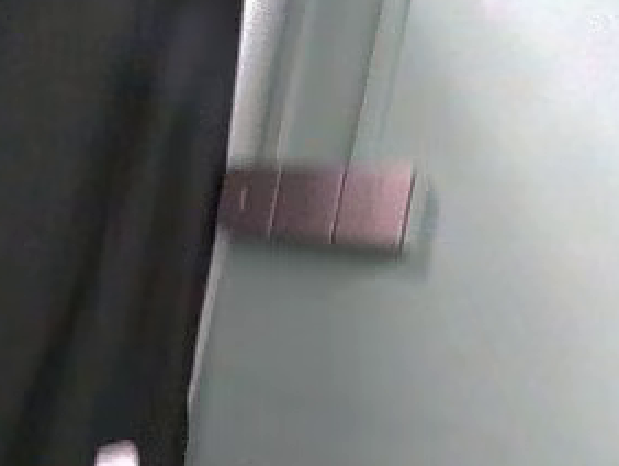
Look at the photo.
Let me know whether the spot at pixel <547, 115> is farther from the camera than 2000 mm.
Nope.
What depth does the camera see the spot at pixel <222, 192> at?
1082 mm.
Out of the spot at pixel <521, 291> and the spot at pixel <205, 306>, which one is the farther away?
The spot at pixel <205, 306>.
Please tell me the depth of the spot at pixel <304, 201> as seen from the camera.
1011 mm.
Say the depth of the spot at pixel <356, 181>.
982 mm.
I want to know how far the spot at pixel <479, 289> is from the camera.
914 mm.
